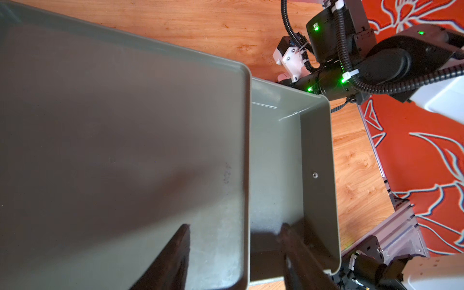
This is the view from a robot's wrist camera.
Does the grey-green drawer at (273, 163) lie left or right of the jaws? Answer: right
How far must I push the gripper forward so the fingertips line up with the grey-green drawer at (273, 163)? In m, please. Answer: 0.131
